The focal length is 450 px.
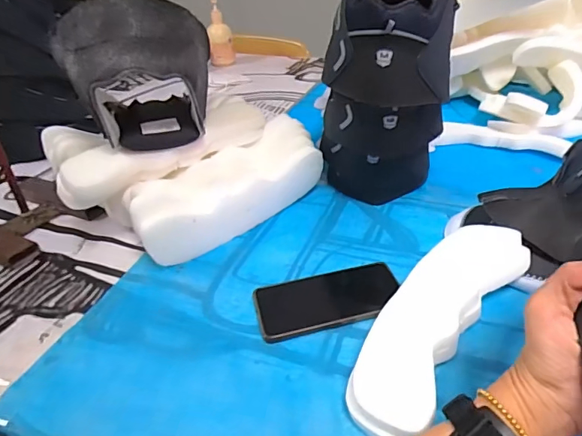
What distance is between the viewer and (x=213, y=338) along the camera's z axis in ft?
1.57

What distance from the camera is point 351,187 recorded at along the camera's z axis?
0.68 m

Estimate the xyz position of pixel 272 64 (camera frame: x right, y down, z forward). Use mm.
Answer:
(-51, -436, 1285)

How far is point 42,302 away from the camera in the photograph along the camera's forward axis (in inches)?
21.44

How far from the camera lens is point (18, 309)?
1.737 feet

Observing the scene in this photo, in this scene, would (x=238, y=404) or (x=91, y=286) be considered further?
(x=91, y=286)

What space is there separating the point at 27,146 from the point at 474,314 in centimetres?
83.8

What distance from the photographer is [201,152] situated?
0.62 meters

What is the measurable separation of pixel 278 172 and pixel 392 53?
0.725 ft

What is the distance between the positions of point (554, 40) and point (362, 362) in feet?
2.28

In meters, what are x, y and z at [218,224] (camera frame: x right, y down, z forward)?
(-0.092, 0.008, 0.593)

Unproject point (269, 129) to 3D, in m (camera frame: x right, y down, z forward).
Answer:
(-0.030, -0.129, 0.659)

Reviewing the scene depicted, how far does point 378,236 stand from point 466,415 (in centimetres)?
33.0

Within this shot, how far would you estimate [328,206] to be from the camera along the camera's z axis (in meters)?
0.67

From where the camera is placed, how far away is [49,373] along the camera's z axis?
0.46 meters

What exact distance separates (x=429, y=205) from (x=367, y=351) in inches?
12.55

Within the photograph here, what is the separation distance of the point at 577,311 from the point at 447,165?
1.655ft

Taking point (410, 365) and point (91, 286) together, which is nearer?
point (410, 365)

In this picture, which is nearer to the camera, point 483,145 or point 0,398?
point 0,398

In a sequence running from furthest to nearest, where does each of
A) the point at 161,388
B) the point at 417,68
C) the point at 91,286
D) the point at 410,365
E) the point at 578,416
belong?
the point at 91,286 > the point at 417,68 > the point at 161,388 > the point at 410,365 > the point at 578,416

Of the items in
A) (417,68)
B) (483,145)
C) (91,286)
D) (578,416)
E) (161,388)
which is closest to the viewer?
(578,416)

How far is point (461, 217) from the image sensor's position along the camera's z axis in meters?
0.62

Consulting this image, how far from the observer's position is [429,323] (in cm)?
41.2
